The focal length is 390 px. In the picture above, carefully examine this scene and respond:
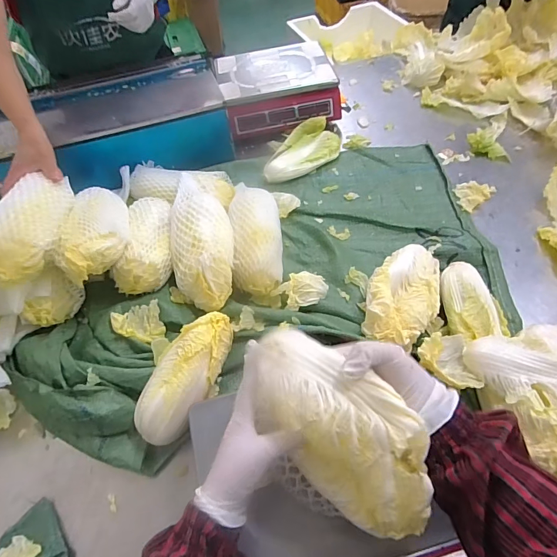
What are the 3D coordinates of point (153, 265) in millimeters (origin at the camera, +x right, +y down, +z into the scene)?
(-214, -23, 661)

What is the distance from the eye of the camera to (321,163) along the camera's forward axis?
906mm

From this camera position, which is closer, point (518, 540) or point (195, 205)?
point (518, 540)

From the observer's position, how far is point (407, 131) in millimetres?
980

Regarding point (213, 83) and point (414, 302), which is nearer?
point (414, 302)

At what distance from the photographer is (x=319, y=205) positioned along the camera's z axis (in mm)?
836

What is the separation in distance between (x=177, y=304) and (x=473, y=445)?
1.664 ft

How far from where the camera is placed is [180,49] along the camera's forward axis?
93.82 inches

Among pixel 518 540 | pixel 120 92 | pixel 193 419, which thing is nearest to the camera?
pixel 518 540

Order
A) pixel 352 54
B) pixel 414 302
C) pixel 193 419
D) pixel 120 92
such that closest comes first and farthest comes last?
pixel 193 419, pixel 414 302, pixel 120 92, pixel 352 54

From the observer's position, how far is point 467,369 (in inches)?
21.71

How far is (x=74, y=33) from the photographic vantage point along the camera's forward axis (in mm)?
909

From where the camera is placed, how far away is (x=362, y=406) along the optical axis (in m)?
0.333

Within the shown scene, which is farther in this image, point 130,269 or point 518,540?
point 130,269

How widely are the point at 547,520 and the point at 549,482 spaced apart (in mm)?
30

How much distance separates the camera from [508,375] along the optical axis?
0.520 meters

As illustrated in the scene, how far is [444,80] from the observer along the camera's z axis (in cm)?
111.1

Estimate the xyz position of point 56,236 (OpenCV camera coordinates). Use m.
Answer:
(-0.351, -0.067, 0.612)

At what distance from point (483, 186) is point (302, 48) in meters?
0.608

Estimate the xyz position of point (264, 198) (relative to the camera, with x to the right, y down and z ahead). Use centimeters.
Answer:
(-2.7, -15.5, 74.5)

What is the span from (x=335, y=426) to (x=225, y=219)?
477 millimetres

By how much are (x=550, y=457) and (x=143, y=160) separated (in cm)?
86.9

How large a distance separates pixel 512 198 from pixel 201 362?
2.396 ft
